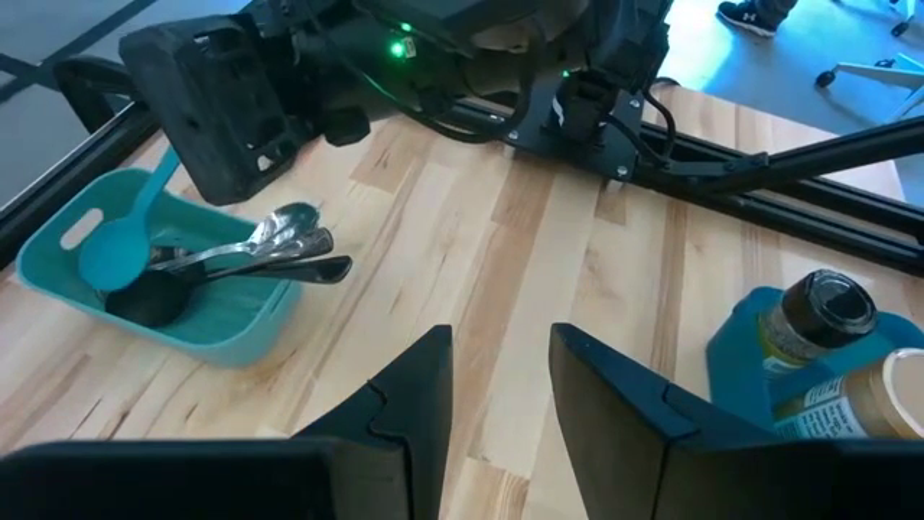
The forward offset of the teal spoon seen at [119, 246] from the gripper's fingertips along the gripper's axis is 18.3 centimeters.
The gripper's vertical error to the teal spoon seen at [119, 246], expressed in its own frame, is 3.4 centimeters down.
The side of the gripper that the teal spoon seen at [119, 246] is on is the left.
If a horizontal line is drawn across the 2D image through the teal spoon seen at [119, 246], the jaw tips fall below it.
